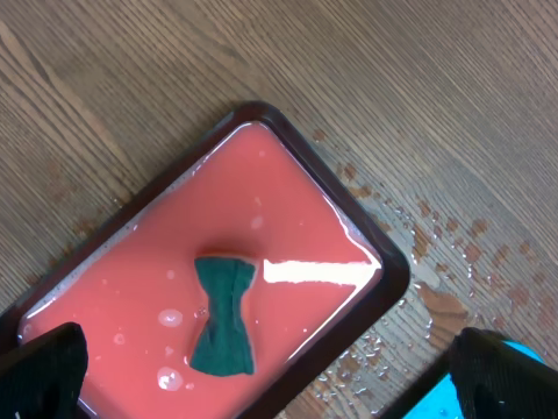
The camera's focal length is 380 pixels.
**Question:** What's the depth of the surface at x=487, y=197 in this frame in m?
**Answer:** 0.34 m

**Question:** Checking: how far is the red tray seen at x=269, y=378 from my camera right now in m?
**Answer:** 0.31 m

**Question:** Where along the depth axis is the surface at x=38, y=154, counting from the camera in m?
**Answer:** 0.29 m

